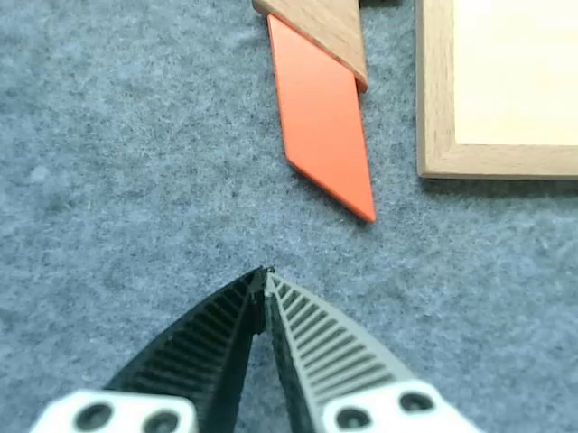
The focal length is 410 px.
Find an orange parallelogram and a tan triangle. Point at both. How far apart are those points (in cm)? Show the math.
Orange parallelogram: at (321, 126), depth ~ 12.8 cm
Tan triangle: at (330, 23), depth ~ 13.1 cm
Gap in the image plane ~ 3.4 cm
Depth gap = 13.1 - 12.8 = 0.3 cm
Distance = sqrt(gap in the image plane**2 + depth gap**2) = sqrt(3.4**2 + 0.3**2) = 3.4 cm
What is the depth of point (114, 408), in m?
0.071
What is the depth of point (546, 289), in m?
0.133
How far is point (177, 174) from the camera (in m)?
0.137
